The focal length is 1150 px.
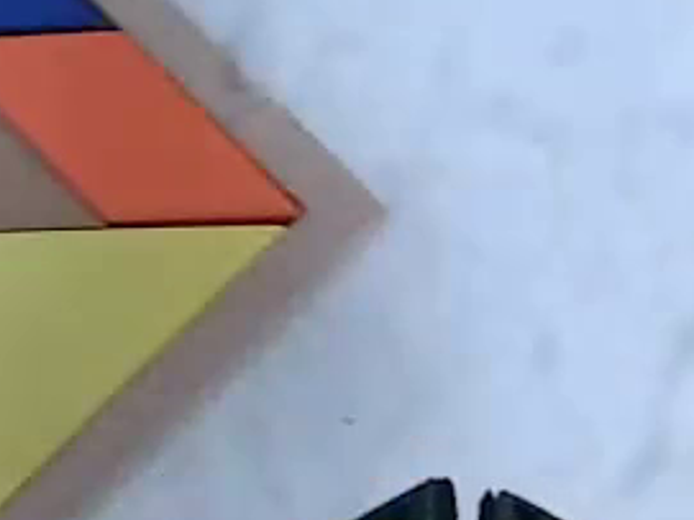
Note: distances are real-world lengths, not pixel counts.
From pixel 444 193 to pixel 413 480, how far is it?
5.1 centimetres

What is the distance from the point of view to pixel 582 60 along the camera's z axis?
0.208 meters

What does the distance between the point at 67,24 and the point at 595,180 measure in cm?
9.9

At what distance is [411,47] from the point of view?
0.214 metres

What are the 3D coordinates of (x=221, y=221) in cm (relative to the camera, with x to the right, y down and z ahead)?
(-2.2, -0.7, 21.2)

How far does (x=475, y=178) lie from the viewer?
0.207m

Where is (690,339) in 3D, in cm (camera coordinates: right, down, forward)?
(5.9, 1.3, 19.3)

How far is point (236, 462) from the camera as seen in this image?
20.3cm

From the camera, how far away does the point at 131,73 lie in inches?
8.62

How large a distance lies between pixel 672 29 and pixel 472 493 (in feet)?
0.296

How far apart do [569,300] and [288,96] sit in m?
0.063

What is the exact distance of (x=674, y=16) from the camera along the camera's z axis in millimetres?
206

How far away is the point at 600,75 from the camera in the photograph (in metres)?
0.206

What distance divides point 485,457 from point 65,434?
0.073 metres

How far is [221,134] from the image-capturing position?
0.704 ft

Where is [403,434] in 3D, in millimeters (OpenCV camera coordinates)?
(10, 30, 199)

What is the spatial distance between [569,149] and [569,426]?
4.9 centimetres

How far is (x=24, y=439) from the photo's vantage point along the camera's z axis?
21.0 cm
